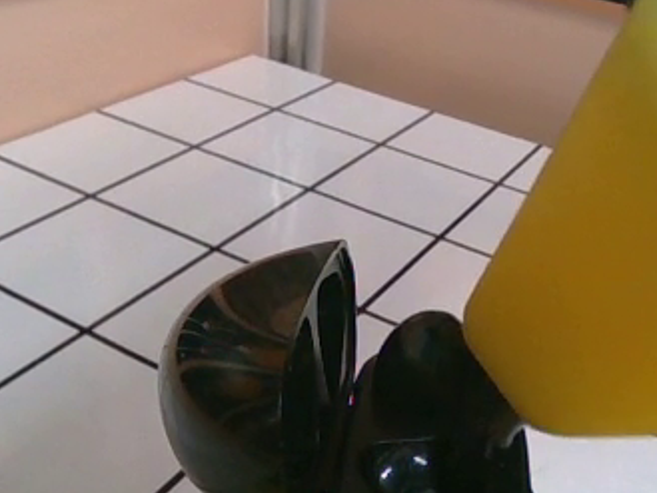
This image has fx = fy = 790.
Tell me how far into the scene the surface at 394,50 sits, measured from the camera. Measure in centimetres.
76.4
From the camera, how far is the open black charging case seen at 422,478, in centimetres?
7.3
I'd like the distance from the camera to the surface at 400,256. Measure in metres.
0.483
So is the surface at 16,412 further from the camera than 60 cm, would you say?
nope
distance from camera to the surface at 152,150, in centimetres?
58.2
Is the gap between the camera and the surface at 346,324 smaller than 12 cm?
yep
